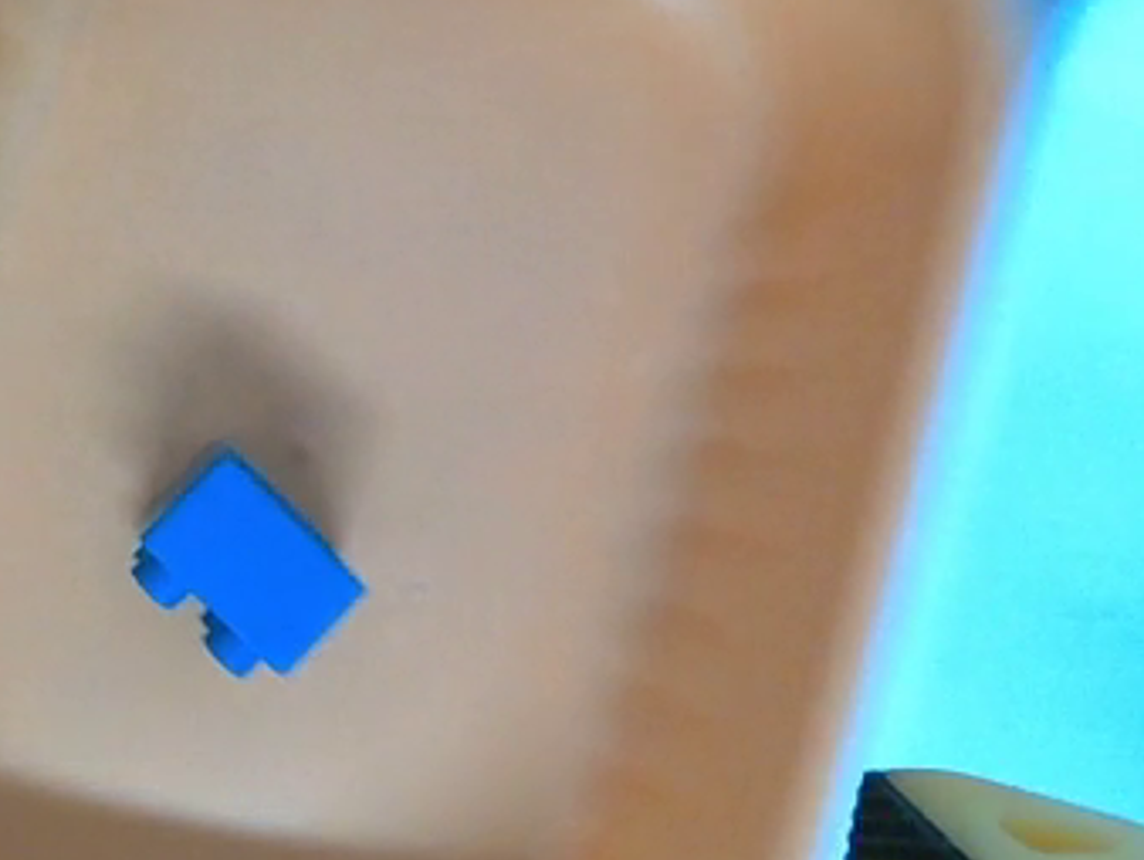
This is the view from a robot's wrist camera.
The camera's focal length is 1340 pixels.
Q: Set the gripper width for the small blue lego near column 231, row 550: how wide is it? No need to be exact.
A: 2 cm
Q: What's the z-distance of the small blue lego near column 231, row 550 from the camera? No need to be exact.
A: 21 cm
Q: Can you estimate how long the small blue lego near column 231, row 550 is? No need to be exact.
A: 3 cm
